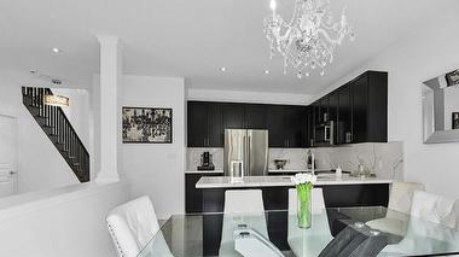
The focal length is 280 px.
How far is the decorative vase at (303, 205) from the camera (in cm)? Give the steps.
Edge pixels: (304, 183), (304, 228)
Actual span ≈ 31.3 cm
Span in the image = 228 − 183 = 45 px
Distance = focal length × actual span ÷ span in the image = 280 × 31.3 ÷ 45 = 194.8 cm
